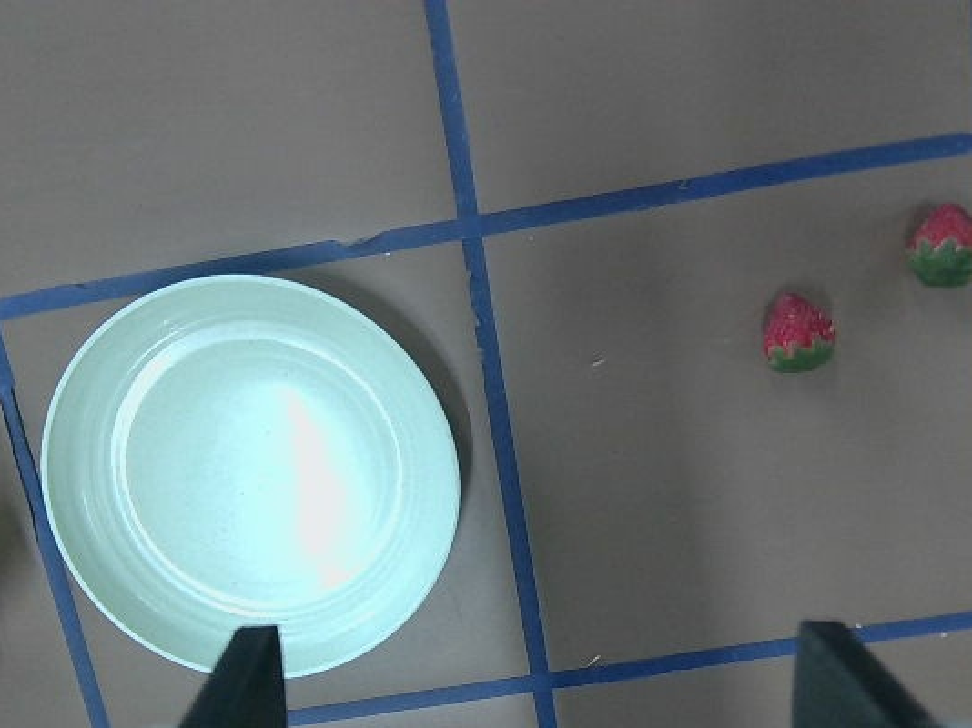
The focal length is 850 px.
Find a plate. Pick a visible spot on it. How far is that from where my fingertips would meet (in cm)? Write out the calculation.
Where the fingertips would meet: pixel (537, 640), depth ≈ 15.9 cm
Plate: pixel (250, 459), depth ≈ 42.0 cm
Ahead = object depth − fingertip depth = 42.0 − 15.9 = 26.1 cm
Right of the fingertips ≈ -12.3 cm
Down from the fingertips ≈ -2.6 cm
Total distance = √(ahead² + right² + down²) = √(26.1² + (-12.3)² + (-2.6)²) = 29.0 cm
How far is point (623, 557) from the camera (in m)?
0.435
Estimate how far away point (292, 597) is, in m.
0.433
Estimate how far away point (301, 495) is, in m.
0.424
